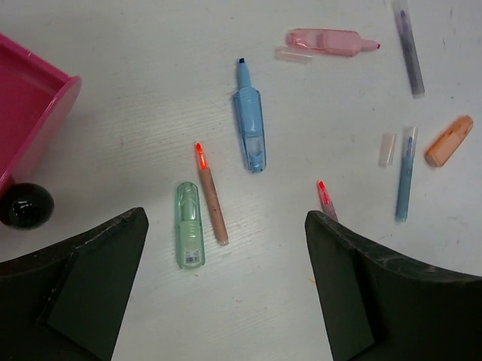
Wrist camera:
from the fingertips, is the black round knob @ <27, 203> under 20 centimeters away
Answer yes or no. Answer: Yes.
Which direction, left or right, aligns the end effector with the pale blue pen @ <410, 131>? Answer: Right.
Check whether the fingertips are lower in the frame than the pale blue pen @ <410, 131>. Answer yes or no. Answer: Yes.
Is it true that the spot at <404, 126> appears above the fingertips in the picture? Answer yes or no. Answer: Yes.
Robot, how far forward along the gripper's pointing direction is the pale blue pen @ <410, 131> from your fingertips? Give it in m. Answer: 0.205 meters.
